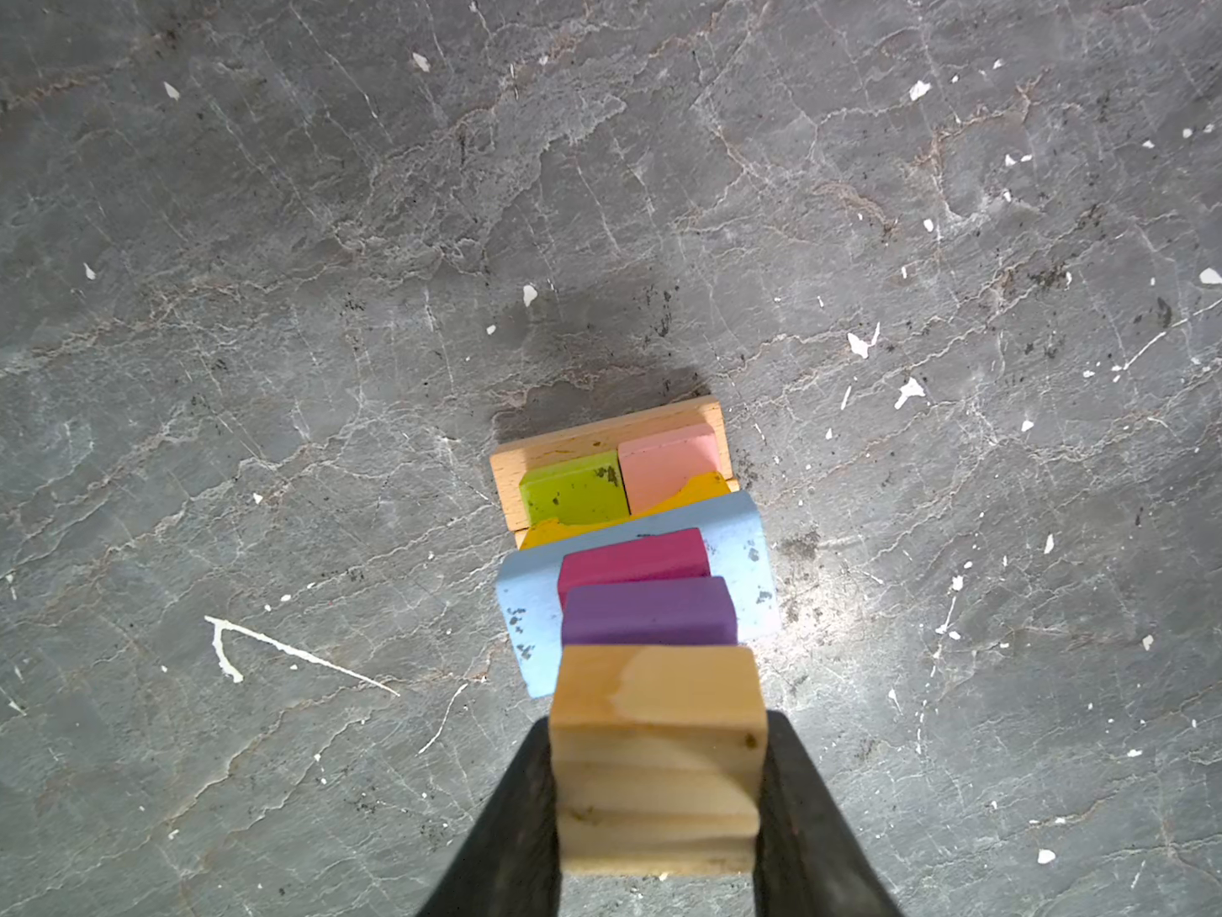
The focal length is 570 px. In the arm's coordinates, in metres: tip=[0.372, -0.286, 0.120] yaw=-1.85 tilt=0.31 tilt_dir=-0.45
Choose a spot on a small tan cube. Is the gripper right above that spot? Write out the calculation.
Small tan cube: pixel (654, 792)
Spot straight below the gripper: (656, 757)
Gap right in the image ≈ -0.002 m
Gap up in the image ≈ 0.006 m (measured parallel to the ground, though from here the point appears below the landing spot)
Image right, in the arm's axes = (cos(yaw), sin(yaw)) = (cos(-1.85), sin(-1.85)) = (-0.276, -0.961)
Image up, in the arm's axes = (-sin(yaw), cos(yaw)) = (0.961, -0.276)
Move = gap right × image right + gap up × image up = -0.002 × (-0.276, -0.961) + 0.006 × (0.961, -0.276) = (0.006, 0.000) m
Goal = tip + move = (0.372, -0.286) + (0.006, 0.000) = (0.378, -0.286) m
Distance to move = √(0.006² + 0.000²) = 0.006 m
Lined up (within 0.02 m)? 0.006 < 0.02, so yes
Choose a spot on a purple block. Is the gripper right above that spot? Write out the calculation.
Purple block: pixel (648, 611)
Spot straight below the gripper: (656, 757)
Gap right in the image ≈ -0.001 m
Gap up in the image ≈ 0.021 m
Image right, in the arm's axes = (cos(yaw), sin(yaw)) = (cos(-1.85), sin(-1.85)) = (-0.276, -0.961)
Image up, in the arm's axes = (-sin(yaw), cos(yaw)) = (0.961, -0.276)
Move = gap right × image right + gap up × image up = -0.001 × (-0.276, -0.961) + 0.021 × (0.961, -0.276) = (0.020, -0.005) m
Goal = tip + move = (0.372, -0.286) + (0.020, -0.005) = (0.392, -0.291) m
Distance to move = √(0.020² + (-0.005)²) = 0.021 m
Lined up (within 0.02 m)? 0.021 ≥ 0.02, so no
